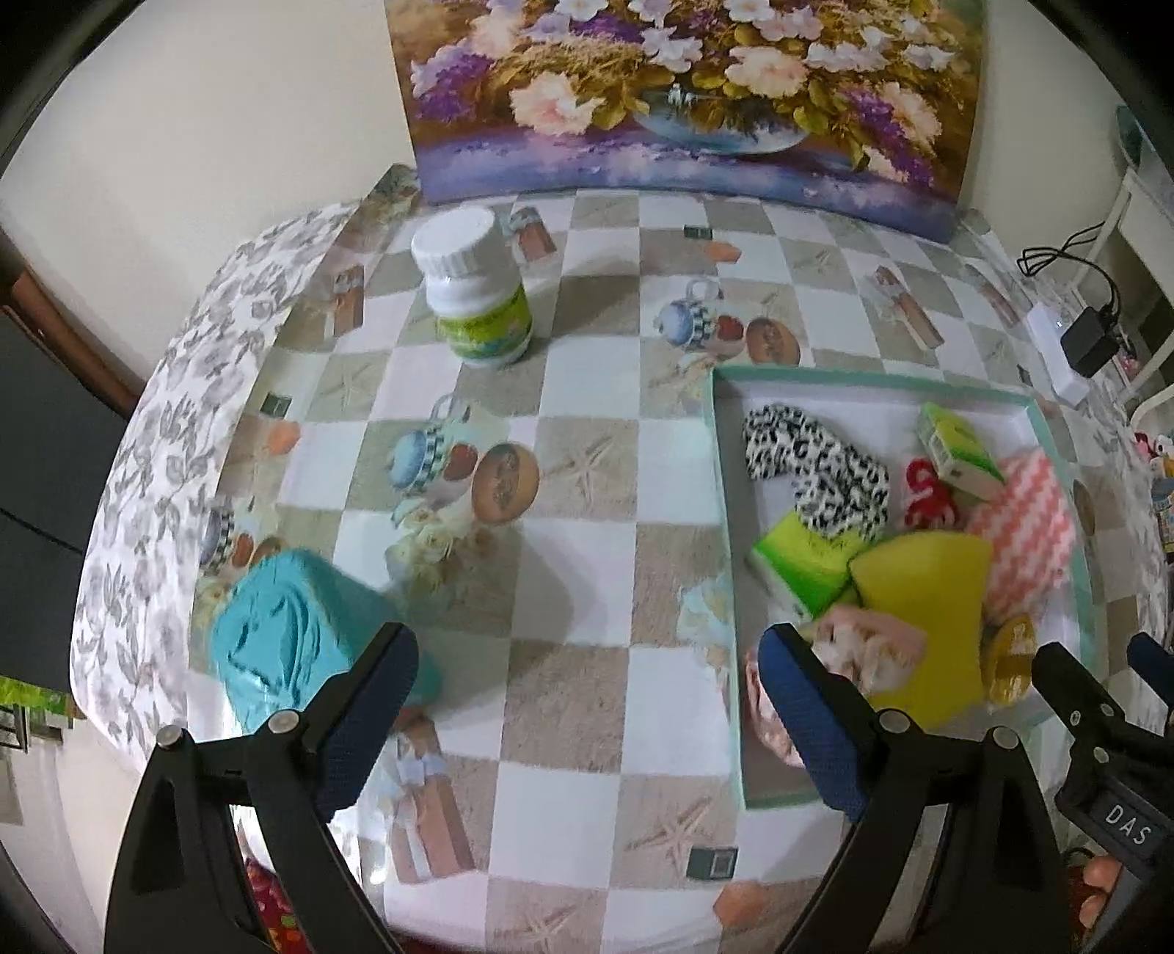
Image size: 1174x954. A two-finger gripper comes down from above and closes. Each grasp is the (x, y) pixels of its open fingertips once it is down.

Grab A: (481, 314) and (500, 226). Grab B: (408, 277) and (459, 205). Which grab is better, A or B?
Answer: A

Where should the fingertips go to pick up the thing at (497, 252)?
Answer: [[410, 296], [530, 250]]

